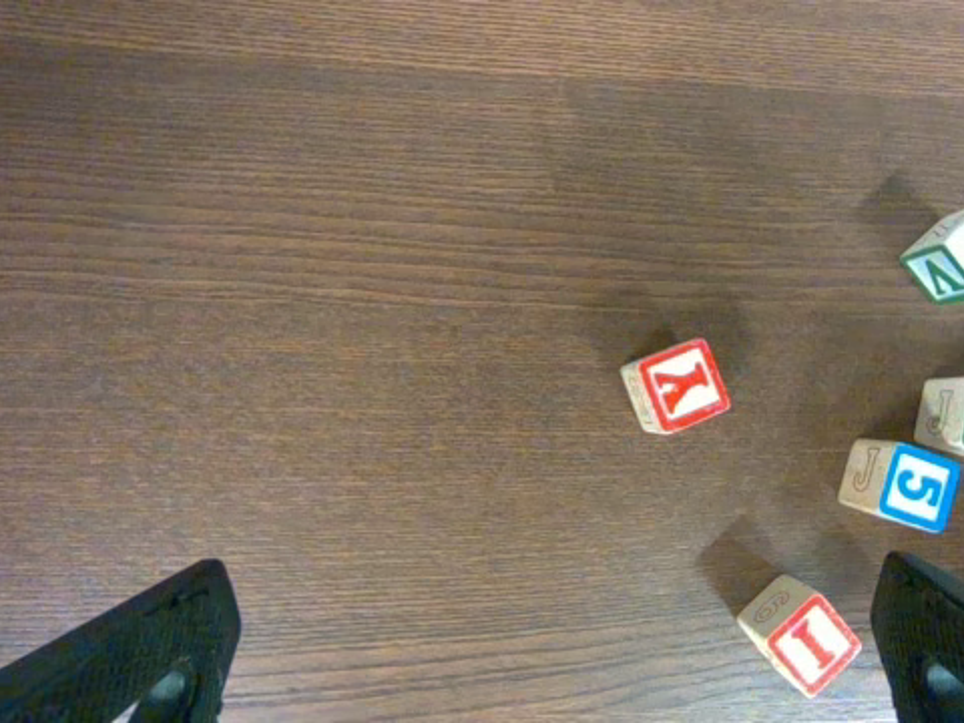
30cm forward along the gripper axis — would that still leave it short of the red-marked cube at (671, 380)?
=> Nope
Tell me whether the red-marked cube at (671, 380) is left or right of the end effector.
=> Right
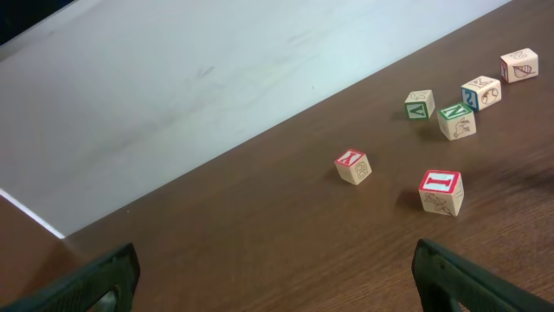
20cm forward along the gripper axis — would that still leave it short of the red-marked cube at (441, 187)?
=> Nope
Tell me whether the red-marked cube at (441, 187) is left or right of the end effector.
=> Right
